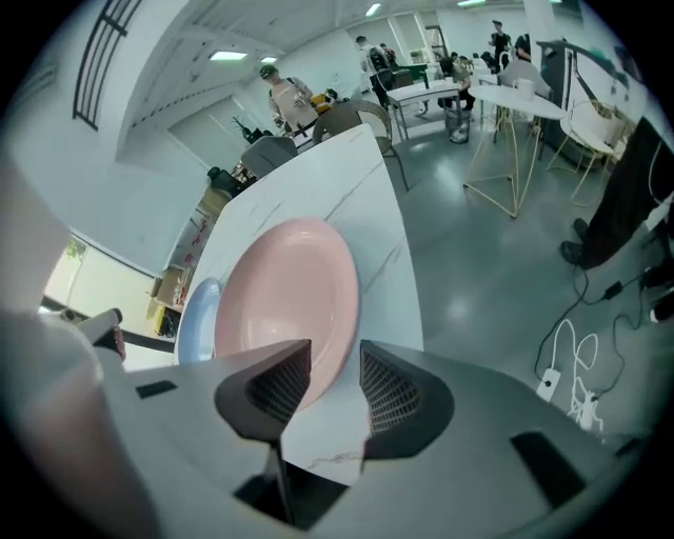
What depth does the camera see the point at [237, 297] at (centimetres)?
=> 25.3 cm
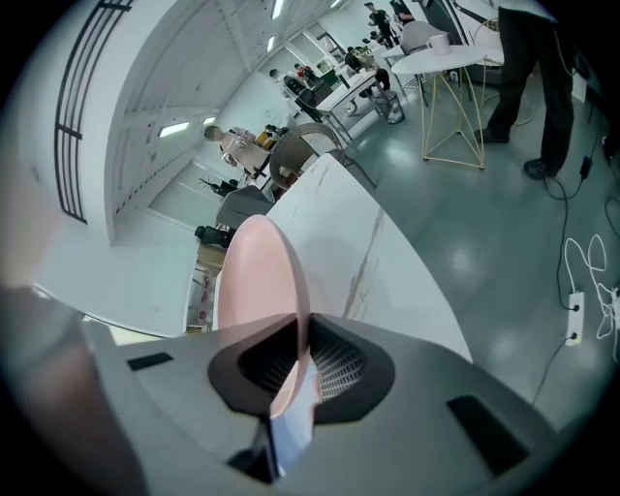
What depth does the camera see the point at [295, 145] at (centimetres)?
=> 103.0 cm
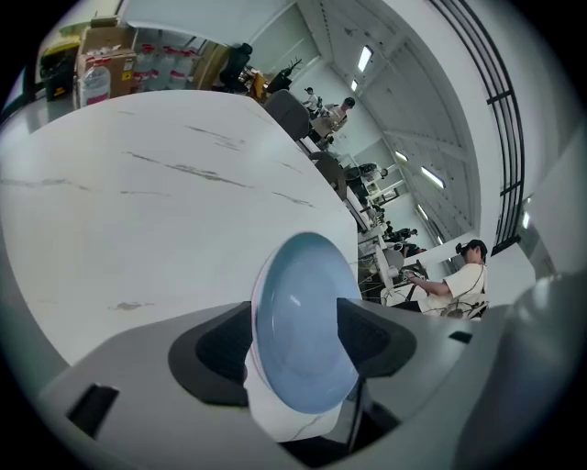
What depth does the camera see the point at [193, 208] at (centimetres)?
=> 15.1 cm
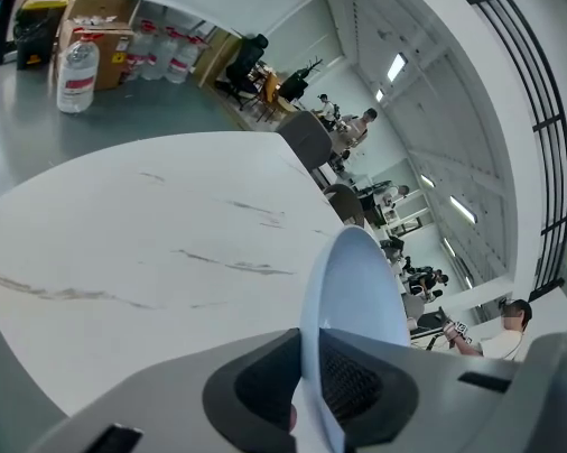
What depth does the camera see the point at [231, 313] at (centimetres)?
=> 19.0 cm
